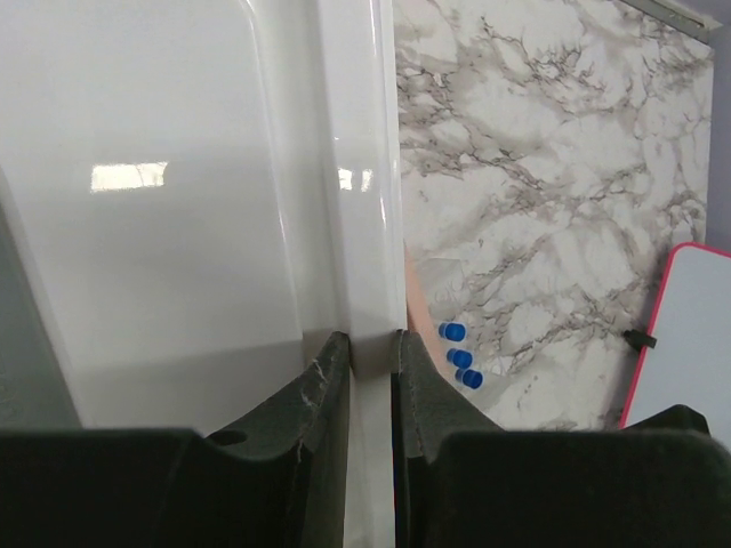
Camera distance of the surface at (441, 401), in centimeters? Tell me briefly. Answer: That's 9.0 centimeters.
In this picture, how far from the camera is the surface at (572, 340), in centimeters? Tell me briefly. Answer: 54.3 centimeters from the camera.
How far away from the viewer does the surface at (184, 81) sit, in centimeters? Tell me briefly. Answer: The camera is 14.3 centimeters from the surface at (184, 81).
